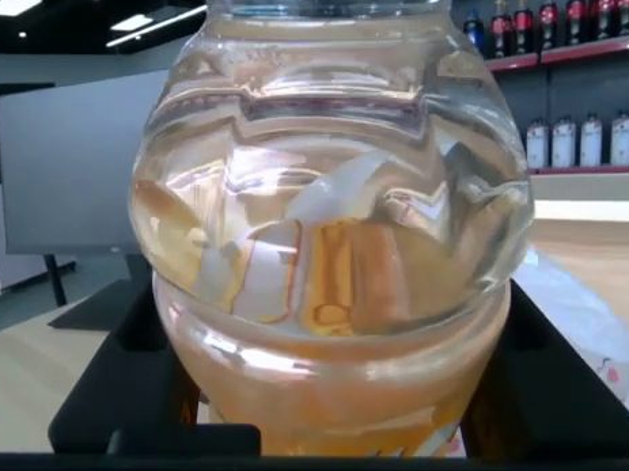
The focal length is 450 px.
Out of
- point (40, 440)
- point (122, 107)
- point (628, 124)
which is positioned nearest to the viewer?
point (40, 440)

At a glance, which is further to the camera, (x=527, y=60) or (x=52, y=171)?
(x=527, y=60)

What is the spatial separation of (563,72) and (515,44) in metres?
0.27

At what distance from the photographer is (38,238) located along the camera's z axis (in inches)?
32.98

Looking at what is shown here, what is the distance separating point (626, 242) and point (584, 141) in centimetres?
150.2

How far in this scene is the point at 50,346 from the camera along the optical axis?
67.3 cm

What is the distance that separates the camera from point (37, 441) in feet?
1.48

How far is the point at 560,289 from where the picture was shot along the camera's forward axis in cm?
36.8

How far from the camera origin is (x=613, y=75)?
182.2cm

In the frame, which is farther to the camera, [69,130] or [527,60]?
[527,60]

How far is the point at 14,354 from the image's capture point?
66.1cm

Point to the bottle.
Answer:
[329,261]

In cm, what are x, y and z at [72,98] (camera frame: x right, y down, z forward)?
(-43.0, -24.4, 75.8)

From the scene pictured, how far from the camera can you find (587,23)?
1.67m

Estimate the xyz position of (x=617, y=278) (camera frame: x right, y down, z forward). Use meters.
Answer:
(0.345, 0.050, 0.530)

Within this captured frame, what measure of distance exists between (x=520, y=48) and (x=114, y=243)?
171.9 centimetres

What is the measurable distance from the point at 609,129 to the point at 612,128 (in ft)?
0.12

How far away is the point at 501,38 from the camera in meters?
1.81
